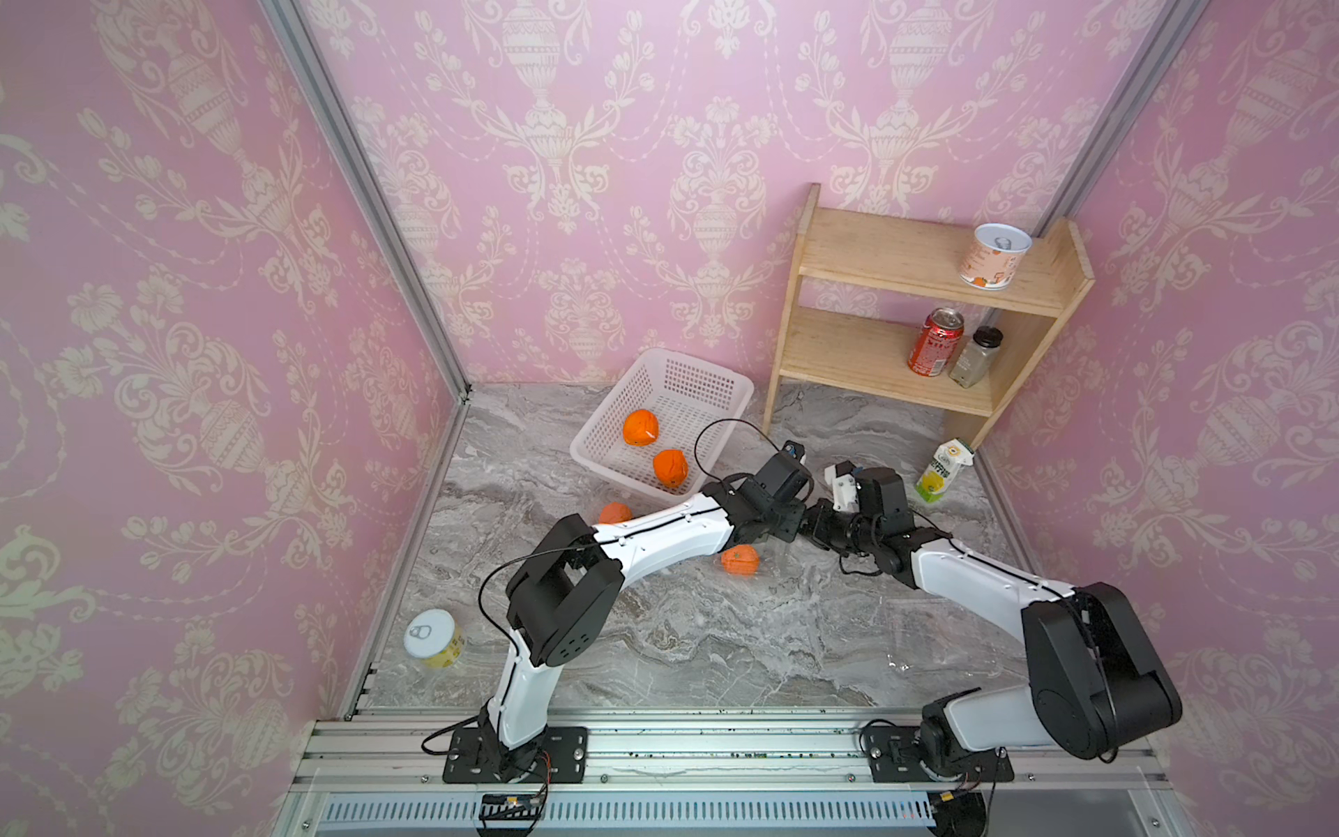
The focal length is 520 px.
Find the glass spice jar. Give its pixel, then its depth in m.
(973, 364), 0.890 m
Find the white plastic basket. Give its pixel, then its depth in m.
(695, 402), 1.186 m
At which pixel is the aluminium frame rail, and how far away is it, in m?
(654, 771), 0.745 m
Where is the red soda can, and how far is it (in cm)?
(932, 351), 89.8 cm
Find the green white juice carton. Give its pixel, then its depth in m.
(932, 485), 0.989 m
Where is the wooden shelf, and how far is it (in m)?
(860, 353), 0.994 m
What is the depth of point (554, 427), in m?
1.153
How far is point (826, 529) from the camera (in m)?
0.809
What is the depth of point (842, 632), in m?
0.869
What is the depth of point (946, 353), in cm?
89.6
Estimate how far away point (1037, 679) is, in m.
0.466
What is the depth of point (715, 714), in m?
0.816
